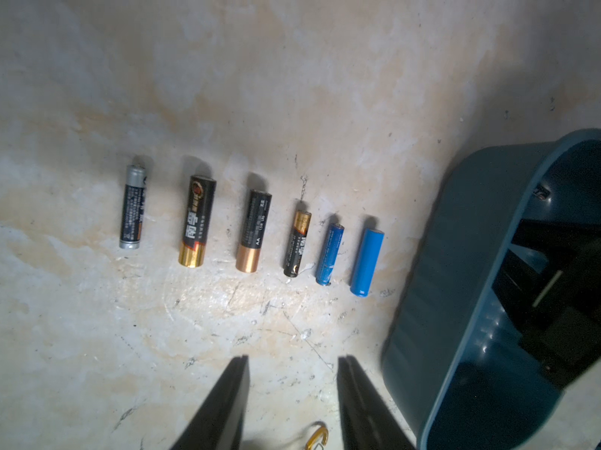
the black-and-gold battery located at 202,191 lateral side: left
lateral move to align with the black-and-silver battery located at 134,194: 3.4in left
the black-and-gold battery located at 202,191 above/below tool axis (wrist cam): 1.7in up
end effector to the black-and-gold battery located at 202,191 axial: 2.6in
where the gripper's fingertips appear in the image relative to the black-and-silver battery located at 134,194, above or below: below
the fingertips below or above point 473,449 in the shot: above
